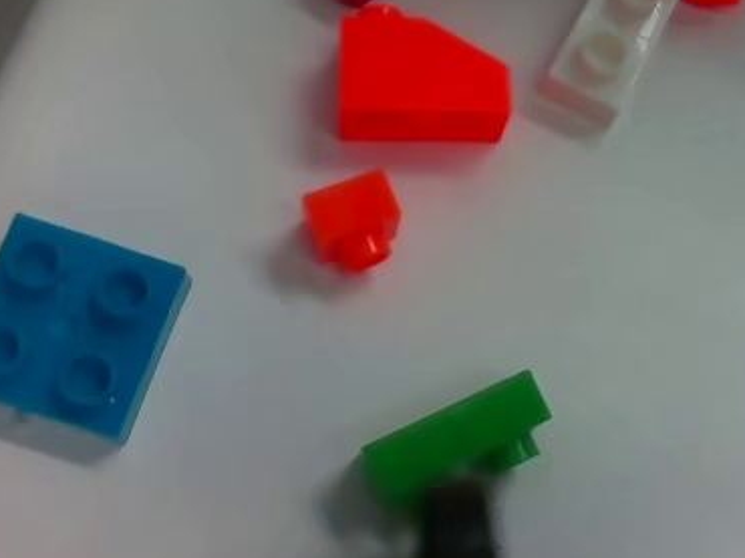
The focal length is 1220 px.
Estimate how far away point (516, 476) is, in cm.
21.9
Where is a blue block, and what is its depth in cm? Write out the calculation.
Position in the image: (71, 319)
Edge pixels: (34, 414), (99, 240)
Span in the image = √((99 − 34)² + (414 − 240)²) = 186 px
Actual span ≈ 3.1 cm
Distance = focal length × actual span ÷ span in the image = 1220 × 3.1 ÷ 186 = 20.3 cm
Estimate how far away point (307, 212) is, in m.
0.217
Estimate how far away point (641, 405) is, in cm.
22.5
